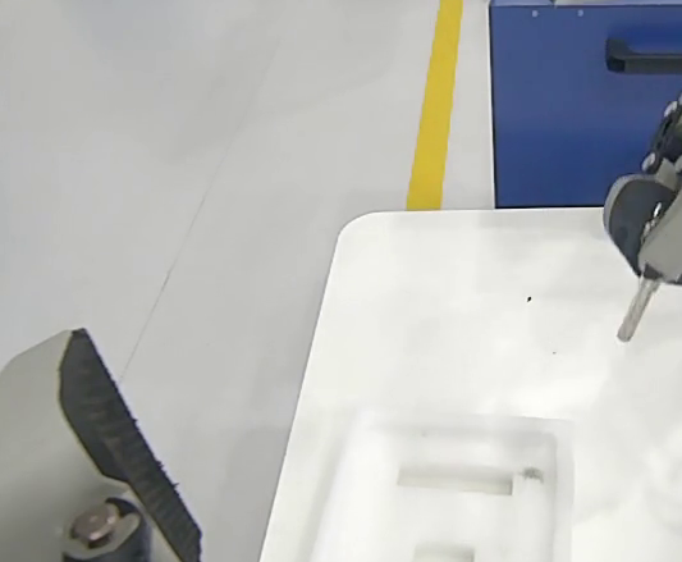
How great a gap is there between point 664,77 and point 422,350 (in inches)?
16.59

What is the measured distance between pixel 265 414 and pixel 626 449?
0.955m

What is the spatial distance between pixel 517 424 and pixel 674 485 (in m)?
0.149

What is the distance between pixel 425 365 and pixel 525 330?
0.372ft

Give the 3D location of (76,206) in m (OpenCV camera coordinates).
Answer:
(-0.774, -0.214, 2.014)

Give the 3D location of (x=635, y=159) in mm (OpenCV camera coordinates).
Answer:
(371, -159, 744)

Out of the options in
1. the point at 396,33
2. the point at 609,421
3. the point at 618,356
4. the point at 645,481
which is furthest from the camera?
the point at 396,33

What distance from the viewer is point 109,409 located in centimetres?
10.8

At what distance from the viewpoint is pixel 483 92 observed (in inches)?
81.82

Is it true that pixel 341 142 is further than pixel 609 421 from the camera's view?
Yes

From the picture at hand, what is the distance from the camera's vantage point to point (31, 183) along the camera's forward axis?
7.025 feet

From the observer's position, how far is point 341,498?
50.8 cm

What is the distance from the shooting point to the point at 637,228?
0.265m

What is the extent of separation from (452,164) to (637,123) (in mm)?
1139

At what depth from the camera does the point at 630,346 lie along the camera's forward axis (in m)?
0.586

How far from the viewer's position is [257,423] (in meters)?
1.346

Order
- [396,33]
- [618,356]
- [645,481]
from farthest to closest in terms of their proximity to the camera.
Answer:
1. [396,33]
2. [618,356]
3. [645,481]

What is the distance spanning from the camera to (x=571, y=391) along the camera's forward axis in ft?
1.855

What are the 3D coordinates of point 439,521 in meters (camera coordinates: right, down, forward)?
(0.077, 0.194, 0.476)

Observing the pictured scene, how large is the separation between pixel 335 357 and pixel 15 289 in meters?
1.413

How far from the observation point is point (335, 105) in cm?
216.4

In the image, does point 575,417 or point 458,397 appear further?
point 458,397
